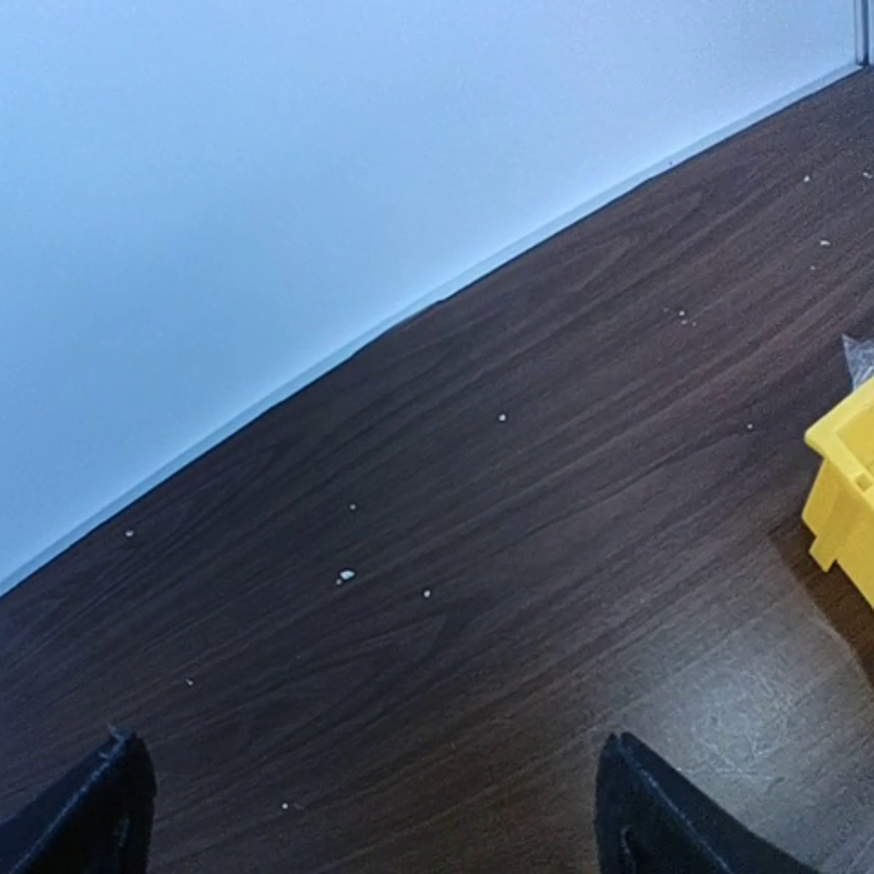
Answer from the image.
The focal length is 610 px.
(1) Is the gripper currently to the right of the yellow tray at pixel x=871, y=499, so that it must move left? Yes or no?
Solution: no
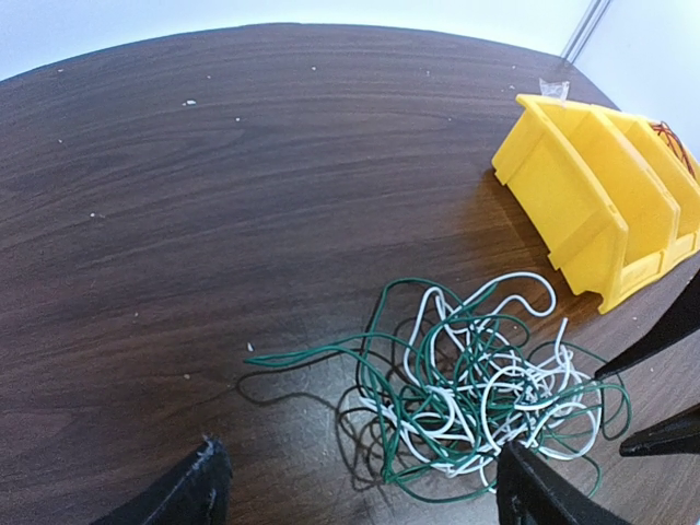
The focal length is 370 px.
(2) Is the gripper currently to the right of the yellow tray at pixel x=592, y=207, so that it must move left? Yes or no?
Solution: no
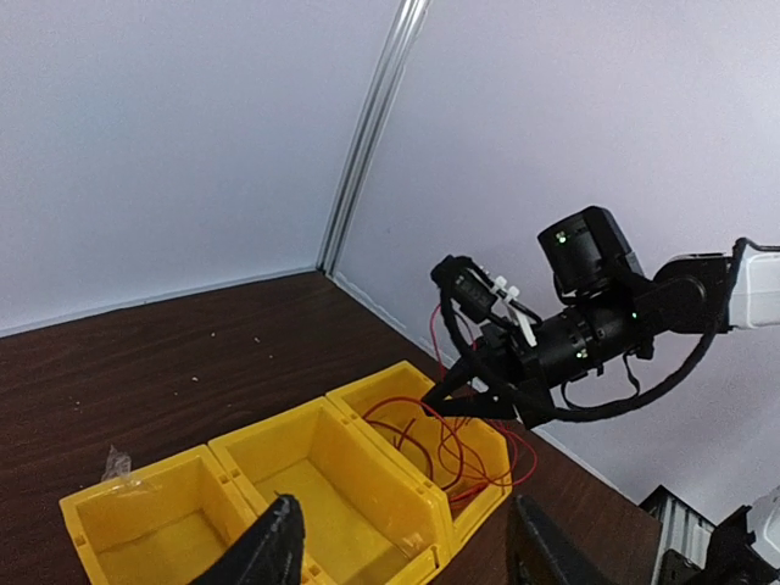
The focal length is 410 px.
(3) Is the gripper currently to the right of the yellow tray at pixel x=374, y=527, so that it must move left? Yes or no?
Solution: yes
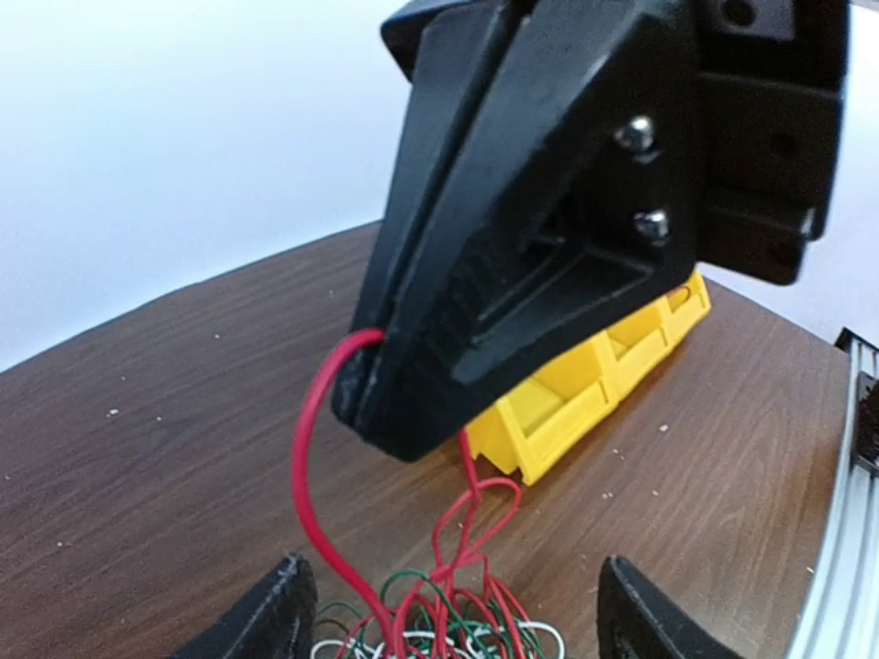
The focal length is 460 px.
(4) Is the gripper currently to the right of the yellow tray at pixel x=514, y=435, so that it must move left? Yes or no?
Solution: no
